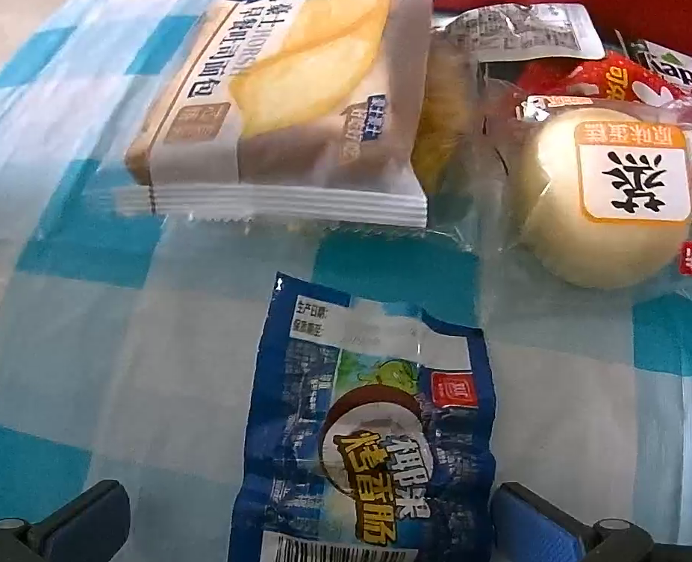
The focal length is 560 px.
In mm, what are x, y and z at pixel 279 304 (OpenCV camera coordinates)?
(-18, 7, 154)

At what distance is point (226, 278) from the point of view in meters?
0.18

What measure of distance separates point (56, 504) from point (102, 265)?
0.08 m

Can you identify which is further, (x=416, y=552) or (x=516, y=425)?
(x=516, y=425)

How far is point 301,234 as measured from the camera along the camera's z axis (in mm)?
187

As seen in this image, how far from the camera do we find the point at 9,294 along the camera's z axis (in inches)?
6.99

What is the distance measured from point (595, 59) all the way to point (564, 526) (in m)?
0.19

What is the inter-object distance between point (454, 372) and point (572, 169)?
0.07m

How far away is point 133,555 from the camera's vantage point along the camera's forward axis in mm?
134

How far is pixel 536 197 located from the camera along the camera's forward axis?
0.16m

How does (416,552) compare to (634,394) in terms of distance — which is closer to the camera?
(416,552)

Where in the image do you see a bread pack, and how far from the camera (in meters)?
[292, 98], 0.154 meters

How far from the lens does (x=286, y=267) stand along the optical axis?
18.0cm

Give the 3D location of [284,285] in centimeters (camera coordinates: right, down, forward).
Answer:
(-1.7, 0.1, 15.8)

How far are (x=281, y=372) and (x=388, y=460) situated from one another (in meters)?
0.04

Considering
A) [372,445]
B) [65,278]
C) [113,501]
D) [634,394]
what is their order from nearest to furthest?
[113,501] < [372,445] < [634,394] < [65,278]

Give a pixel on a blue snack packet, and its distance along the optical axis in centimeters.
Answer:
(367,457), 13.6 centimeters

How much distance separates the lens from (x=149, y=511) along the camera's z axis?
14.1cm

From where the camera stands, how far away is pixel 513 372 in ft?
0.53
